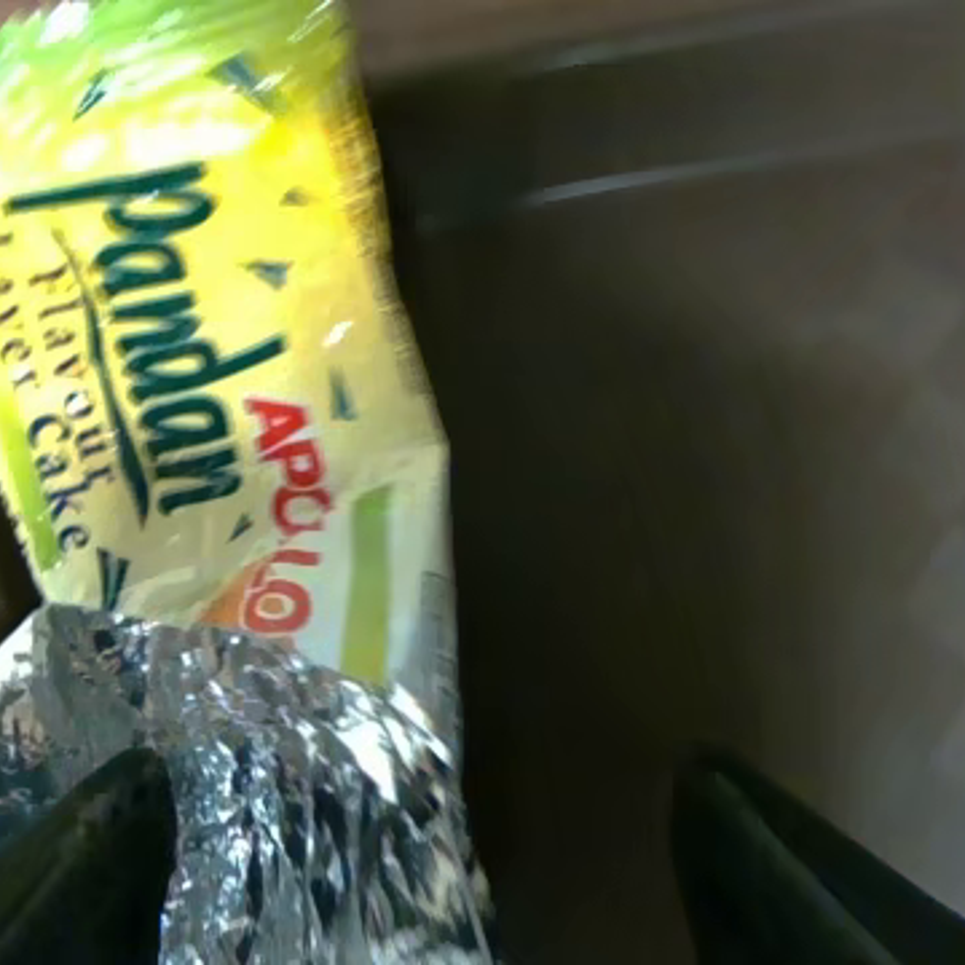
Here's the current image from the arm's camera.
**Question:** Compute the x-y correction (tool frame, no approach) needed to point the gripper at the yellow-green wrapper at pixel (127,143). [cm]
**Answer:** left 3.0 centimeters / up 6.4 centimeters

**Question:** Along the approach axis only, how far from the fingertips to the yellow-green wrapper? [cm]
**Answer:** about 2.7 centimeters

